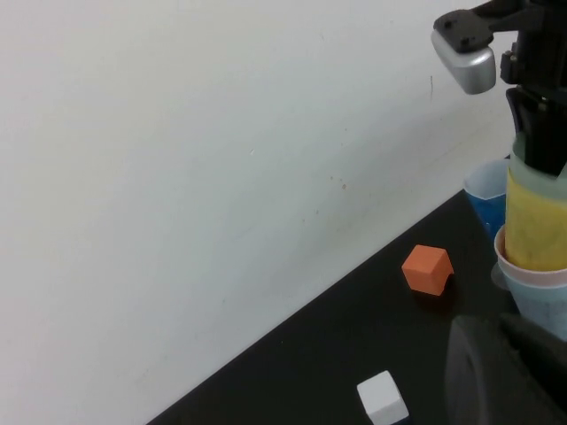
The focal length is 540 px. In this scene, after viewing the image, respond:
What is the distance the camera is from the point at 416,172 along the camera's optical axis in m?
0.689

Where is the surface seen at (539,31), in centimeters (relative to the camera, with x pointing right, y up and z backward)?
(14.7, 10.8, -31.5)

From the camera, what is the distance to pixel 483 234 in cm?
65.2

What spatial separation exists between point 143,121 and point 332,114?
209mm

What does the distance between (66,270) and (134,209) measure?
0.286ft

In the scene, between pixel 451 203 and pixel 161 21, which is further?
pixel 451 203

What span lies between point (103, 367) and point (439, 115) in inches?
19.31

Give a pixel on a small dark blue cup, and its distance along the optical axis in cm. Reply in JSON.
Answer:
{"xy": [486, 196], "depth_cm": 52.4}

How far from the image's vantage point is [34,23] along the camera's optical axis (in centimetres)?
43.5

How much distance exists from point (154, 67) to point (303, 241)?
26.7 centimetres

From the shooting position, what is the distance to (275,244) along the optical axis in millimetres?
630

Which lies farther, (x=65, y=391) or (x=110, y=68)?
(x=65, y=391)

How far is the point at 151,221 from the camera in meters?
0.547

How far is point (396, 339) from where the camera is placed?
581 mm

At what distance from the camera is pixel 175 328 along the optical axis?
0.611 meters

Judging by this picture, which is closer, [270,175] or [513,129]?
[270,175]

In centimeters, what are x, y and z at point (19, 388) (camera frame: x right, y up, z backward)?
(-26.9, -17.3, -55.1)

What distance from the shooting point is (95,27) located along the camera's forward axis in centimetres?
45.6
